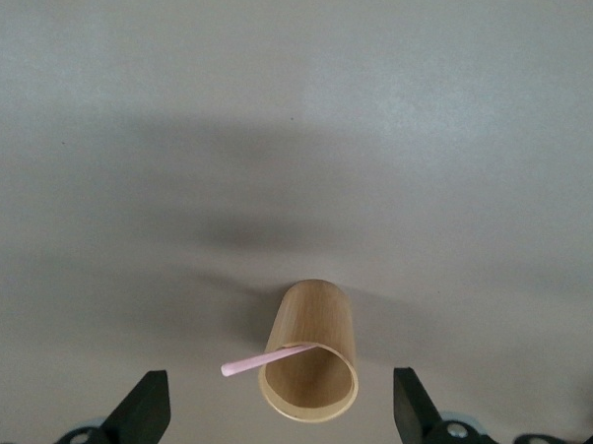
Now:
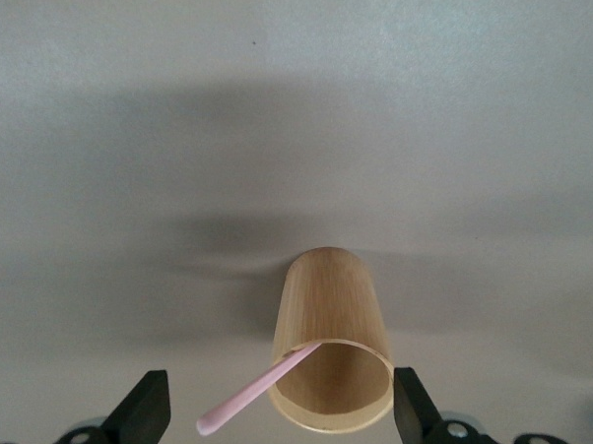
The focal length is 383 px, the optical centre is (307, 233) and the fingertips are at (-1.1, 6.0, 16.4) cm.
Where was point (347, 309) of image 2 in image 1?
[328, 326]
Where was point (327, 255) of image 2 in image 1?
[319, 285]
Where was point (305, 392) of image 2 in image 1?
[285, 387]
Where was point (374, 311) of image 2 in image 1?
[348, 331]
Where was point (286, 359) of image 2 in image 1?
[279, 349]
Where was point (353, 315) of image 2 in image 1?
[332, 331]
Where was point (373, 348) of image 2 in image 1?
[345, 357]
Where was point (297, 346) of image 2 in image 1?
[288, 344]
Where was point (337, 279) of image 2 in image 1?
[324, 303]
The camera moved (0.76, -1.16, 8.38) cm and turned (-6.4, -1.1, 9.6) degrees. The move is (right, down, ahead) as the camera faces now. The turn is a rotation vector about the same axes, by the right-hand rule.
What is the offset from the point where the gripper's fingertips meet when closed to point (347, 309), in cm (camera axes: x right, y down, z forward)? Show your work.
In image 1: (328, 326)
Lens distortion: small
Corrected for the turn = (328, 326) rotated by (6.4, 1.1, -9.6) degrees = (346, 277)
Parallax in y = 277 - 309 = -32 px
Pixels from centre = 277 - 233 = 44 px
Depth = (focal length * move down - pixels from centre * move ahead) / parallax = (383 * (-1.16) - 44 * 8.38) / (-32) = (-444.28 - 368.72) / (-32) = -813 / (-32) = 25.4 cm
Right of the camera = (x - centre x) * depth / focal length = (347 - 307) * 25.4 / 383 = 2.7 cm
Down from the camera = (y - centre y) * depth / focal length = (309 - 233) * 25.4 / 383 = 5.0 cm
From the fingertips = (right, down, depth) - fingertips = (2.7, 5.0, 25.4) - (-1.1, 6.0, 16.4) = (3.8, -1.0, 9.0) cm
Between the fingers? no
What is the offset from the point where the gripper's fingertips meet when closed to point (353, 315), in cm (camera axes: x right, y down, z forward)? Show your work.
In image 1: (332, 331)
Lens distortion: small
Corrected for the turn = (332, 331) rotated by (6.4, 1.1, -9.6) degrees = (351, 281)
Parallax in y = 281 - 315 = -34 px
Pixels from centre = 281 - 233 = 48 px
Depth = (focal length * move down - pixels from centre * move ahead) / parallax = (383 * (-1.16) - 48 * 8.38) / (-34) = (-444.28 - 402.24) / (-34) = -846.52 / (-34) = 24.9 cm
Right of the camera = (x - centre x) * depth / focal length = (353 - 307) * 24.9 / 383 = 3.0 cm
Down from the camera = (y - centre y) * depth / focal length = (315 - 233) * 24.9 / 383 = 5.3 cm
From the fingertips = (right, down, depth) - fingertips = (3.0, 5.3, 24.9) - (-1.1, 6.0, 16.4) = (4.1, -0.7, 8.5) cm
Between the fingers? no
